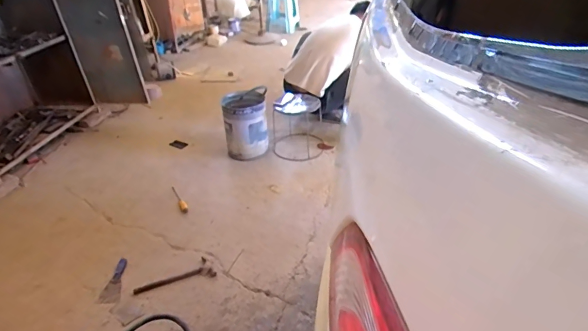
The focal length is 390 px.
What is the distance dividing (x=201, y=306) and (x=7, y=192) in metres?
1.579

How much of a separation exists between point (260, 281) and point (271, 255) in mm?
145

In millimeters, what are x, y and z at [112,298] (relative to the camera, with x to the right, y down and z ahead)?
(-742, 535, 1542)

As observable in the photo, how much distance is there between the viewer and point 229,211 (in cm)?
198.5

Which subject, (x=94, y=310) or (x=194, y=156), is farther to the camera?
(x=194, y=156)

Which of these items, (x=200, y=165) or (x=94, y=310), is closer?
(x=94, y=310)

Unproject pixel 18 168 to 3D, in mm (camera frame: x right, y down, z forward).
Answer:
(-1711, 18, 2359)

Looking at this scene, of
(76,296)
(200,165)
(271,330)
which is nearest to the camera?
(271,330)

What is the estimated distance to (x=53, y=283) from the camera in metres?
1.576

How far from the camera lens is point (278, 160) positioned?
7.872ft

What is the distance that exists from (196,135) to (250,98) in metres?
0.649

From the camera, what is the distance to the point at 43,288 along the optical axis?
1.558 meters

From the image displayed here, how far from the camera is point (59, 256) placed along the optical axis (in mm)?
1701

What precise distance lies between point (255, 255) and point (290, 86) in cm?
153.4

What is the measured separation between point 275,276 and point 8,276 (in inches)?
45.63

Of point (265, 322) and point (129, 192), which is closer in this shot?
point (265, 322)

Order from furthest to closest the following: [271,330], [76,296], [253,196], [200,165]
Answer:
[200,165], [253,196], [76,296], [271,330]

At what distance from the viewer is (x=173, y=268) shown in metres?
1.680

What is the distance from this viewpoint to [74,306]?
149.9 cm

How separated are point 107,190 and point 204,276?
0.910 meters

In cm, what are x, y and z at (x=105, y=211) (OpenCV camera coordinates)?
(-100.2, 24.2, 201.1)

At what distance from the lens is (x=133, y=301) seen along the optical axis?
1.533 meters

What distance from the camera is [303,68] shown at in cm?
281.8
